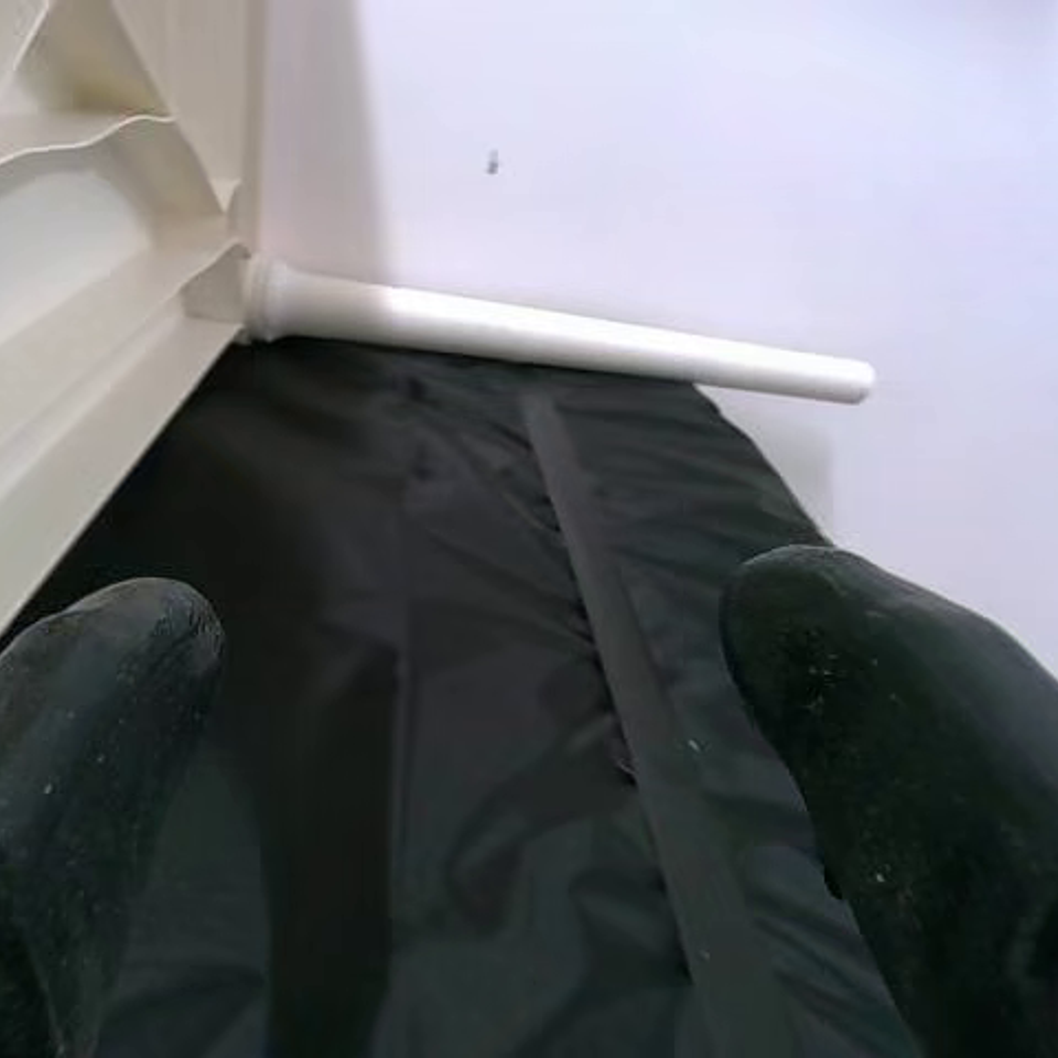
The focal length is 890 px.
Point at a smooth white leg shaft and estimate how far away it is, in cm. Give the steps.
Position in the image: (292, 303)
Endpoints: (250, 297), (868, 365)
Size in the image = √((868 − 250)² + (365 − 297)²) = 622 px
Real size ≈ 36.2 cm
Depth = focal length × real size ÷ size in the image = 890 × 36.2 ÷ 622 = 51.8 cm
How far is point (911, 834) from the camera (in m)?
0.069
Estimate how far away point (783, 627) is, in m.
0.089
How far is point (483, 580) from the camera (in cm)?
33.3
